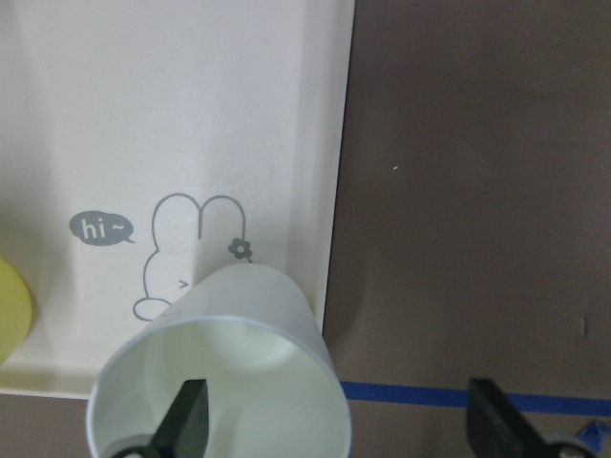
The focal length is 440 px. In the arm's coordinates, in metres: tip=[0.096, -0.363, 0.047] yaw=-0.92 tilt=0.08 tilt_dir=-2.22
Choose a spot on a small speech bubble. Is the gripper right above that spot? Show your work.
Small speech bubble: at (96, 228)
Going straight down, the gripper lands at: (342, 389)
Offset right in the image ≈ -0.106 m
Offset up in the image ≈ 0.052 m
Image right, in the arm's axes = (cos(yaw), sin(yaw)) = (cos(-0.92), sin(-0.92)) = (0.606, -0.796)
Image up, in the arm's axes = (-sin(yaw), cos(yaw)) = (0.796, 0.606)
Move = offset right * image right + offset up * image up = -0.106 * (0.606, -0.796) + 0.052 * (0.796, 0.606) = (-0.023, 0.116) m
Goal = tip + move = (0.096, -0.363) + (-0.023, 0.116) = (0.073, -0.247) m
Distance to move = sqrt((-0.023)^2 + 0.116^2) = 0.118 m
Lined up (within 0.02 m)? 0.118 >= 0.02, so no
